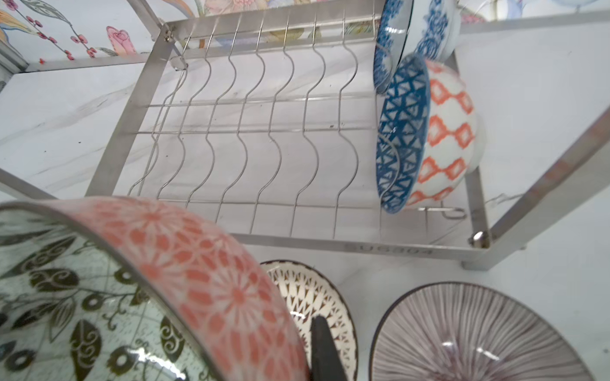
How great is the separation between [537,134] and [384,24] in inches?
7.60

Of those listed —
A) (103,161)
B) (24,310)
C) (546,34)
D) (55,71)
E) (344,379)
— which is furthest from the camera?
(55,71)

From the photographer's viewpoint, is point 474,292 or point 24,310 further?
point 474,292

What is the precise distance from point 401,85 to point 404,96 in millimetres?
11

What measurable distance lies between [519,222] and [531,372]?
0.08 metres

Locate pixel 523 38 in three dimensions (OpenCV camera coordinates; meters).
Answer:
(0.265, -0.175, 0.354)

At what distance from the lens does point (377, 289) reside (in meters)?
0.27

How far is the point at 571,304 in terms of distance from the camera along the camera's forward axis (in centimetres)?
24.5

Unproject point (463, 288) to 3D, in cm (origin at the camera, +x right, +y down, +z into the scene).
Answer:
(10.2, 5.8, 19.8)

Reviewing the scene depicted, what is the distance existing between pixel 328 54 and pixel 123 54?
414mm

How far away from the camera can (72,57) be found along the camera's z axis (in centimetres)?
55.5

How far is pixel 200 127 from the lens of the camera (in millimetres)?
390

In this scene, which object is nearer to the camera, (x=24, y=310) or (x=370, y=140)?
(x=24, y=310)

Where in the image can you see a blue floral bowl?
[405,11]

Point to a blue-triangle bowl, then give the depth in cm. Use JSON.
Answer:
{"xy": [405, 133], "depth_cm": 27.8}

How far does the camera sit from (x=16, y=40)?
1.741 feet

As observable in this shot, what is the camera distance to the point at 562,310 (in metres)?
0.24

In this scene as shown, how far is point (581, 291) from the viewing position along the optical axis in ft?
0.81

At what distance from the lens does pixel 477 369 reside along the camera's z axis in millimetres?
213
